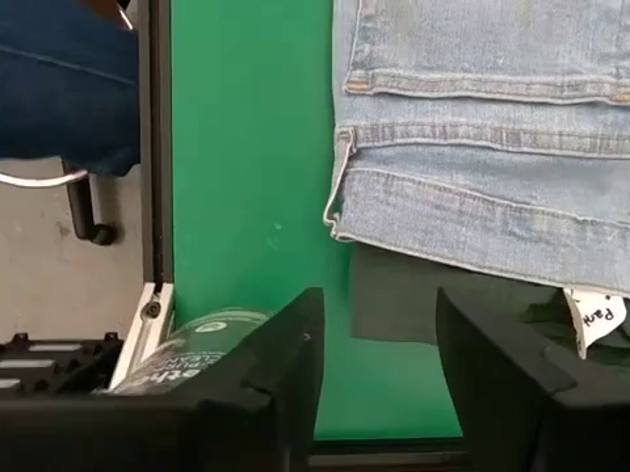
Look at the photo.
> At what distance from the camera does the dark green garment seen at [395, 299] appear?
~25.8 centimetres.
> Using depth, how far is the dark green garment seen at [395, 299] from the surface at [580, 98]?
~15.3 centimetres.
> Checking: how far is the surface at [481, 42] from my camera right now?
~23.8 centimetres.
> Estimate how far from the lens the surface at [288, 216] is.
~28.3 centimetres.
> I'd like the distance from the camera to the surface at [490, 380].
~8.0 centimetres.
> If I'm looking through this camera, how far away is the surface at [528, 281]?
~23.4 centimetres.
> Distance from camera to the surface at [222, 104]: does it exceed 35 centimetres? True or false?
False.
